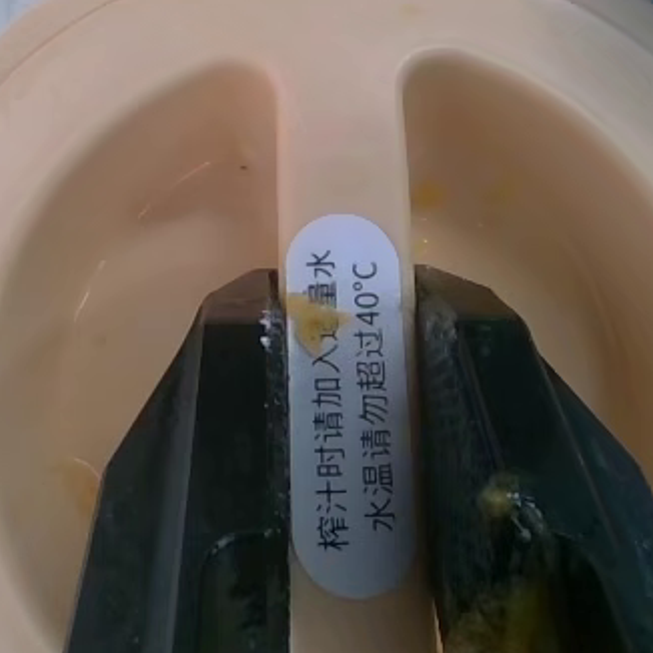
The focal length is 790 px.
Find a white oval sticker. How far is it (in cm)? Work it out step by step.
Location: (349, 377)
Edge pixels: (337, 215), (357, 597)
Size in pixels = sqrt((357 - 337)^2 + (597 - 215)^2) = 383 px
Actual size ≈ 4.0 cm
Depth = focal length * actual size / size in pixels = 790 * 4.0 / 383 = 8.3 cm
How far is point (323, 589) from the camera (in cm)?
7.6
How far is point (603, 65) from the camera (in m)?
0.111
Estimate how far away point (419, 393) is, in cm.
8.2
